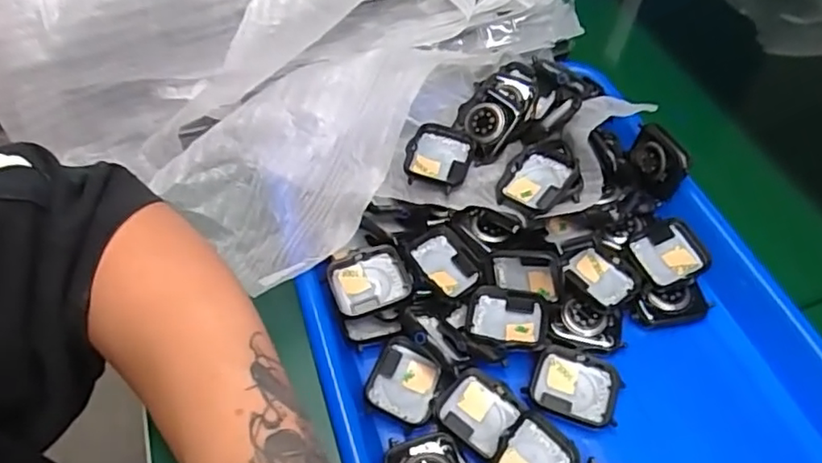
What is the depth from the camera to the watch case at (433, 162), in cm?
37.0
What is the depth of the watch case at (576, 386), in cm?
32.2
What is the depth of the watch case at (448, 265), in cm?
35.5
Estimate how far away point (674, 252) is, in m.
0.35
